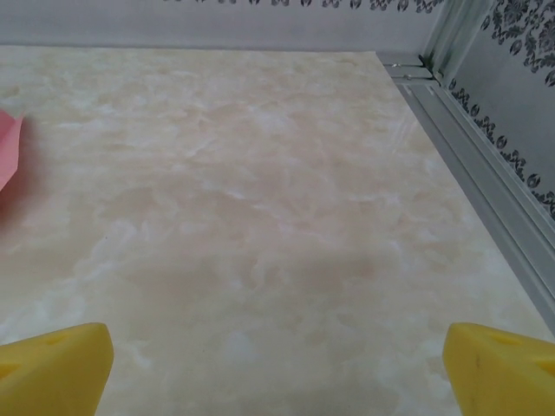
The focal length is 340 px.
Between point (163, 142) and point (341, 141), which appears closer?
point (163, 142)

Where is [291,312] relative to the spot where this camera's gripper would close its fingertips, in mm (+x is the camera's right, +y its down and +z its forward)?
(7, 23, 104)

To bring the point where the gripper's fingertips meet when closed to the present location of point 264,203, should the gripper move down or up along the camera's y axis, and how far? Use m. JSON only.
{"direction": "up", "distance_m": 0.041}

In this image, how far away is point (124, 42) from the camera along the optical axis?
35.5 cm

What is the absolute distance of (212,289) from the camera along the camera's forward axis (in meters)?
0.200

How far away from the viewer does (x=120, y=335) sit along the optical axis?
177mm

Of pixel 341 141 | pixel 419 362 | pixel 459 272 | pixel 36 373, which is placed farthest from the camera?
pixel 341 141

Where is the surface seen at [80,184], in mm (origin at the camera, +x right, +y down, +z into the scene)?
(-136, -19, 234)

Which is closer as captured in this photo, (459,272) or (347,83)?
(459,272)

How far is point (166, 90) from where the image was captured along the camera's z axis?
0.312 meters

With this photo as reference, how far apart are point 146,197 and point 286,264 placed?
0.107 m

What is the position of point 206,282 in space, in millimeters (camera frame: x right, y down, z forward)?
(-42, 42, 202)

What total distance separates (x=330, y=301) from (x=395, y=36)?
33.4cm

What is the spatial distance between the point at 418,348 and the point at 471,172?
0.185 m

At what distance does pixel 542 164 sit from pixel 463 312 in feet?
0.765

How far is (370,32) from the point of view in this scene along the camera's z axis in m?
0.385

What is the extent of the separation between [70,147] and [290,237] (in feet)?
0.584

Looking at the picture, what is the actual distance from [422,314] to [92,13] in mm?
403

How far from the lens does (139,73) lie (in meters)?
0.324

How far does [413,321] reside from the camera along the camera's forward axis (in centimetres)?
20.4

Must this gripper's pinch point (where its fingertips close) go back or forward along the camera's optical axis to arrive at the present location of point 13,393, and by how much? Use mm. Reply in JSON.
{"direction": "back", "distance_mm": 33}

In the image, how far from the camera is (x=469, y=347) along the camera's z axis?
0.271 ft

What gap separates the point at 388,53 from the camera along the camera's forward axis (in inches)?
15.86

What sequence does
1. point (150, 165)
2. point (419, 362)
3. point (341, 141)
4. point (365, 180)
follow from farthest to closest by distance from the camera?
1. point (341, 141)
2. point (365, 180)
3. point (150, 165)
4. point (419, 362)

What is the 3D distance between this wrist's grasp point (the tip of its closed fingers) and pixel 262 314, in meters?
0.104

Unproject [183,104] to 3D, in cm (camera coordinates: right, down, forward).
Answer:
(-8.4, -9.6, 30.3)
